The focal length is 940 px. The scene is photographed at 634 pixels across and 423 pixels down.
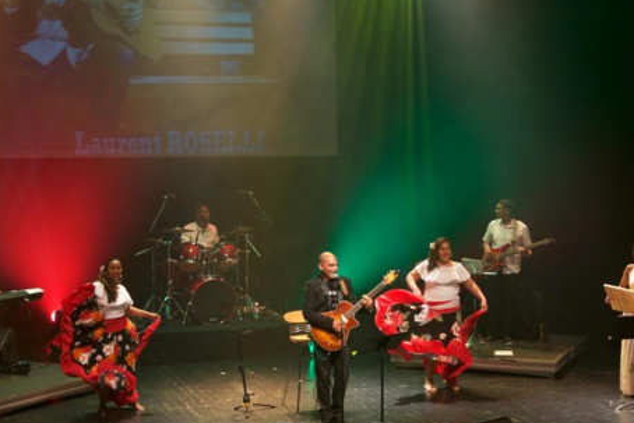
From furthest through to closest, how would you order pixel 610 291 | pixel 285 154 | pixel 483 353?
pixel 285 154 > pixel 483 353 > pixel 610 291

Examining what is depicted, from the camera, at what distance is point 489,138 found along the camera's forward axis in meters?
14.2

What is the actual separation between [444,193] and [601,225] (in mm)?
2360

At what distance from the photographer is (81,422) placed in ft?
29.0

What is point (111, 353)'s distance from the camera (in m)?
8.92

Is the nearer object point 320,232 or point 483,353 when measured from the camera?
point 483,353

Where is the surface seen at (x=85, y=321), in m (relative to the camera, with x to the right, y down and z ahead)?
(-2.17, 1.04, 8.83)

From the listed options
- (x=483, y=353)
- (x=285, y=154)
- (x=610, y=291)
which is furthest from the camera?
(x=285, y=154)

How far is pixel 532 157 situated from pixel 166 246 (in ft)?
18.1

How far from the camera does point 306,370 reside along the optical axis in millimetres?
11219

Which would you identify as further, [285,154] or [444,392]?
[285,154]

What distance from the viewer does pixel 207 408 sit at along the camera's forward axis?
9.30 meters

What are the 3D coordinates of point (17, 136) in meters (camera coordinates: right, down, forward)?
(-3.80, -0.96, 12.01)

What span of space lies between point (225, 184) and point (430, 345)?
5234 mm

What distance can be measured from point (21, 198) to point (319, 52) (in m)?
4.56

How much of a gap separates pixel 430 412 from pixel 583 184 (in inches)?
234

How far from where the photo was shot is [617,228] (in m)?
13.5

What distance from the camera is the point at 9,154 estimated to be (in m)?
12.0

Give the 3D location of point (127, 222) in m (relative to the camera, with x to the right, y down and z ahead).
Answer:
(-2.68, 0.16, 13.33)

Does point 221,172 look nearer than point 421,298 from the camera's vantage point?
No

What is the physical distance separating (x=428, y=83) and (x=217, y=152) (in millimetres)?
3431

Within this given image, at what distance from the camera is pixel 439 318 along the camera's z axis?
9.50 meters

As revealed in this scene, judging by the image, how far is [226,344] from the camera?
1187 centimetres
